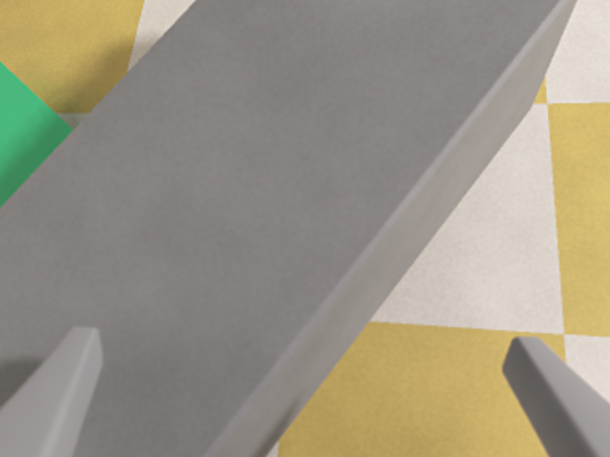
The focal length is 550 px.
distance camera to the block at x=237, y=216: 9.5 centimeters
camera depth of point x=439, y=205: 11.6 centimeters
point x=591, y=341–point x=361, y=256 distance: 6.3 centimeters
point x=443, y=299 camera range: 12.8 centimeters
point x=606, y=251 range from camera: 12.8 centimeters
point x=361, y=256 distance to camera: 8.9 centimeters
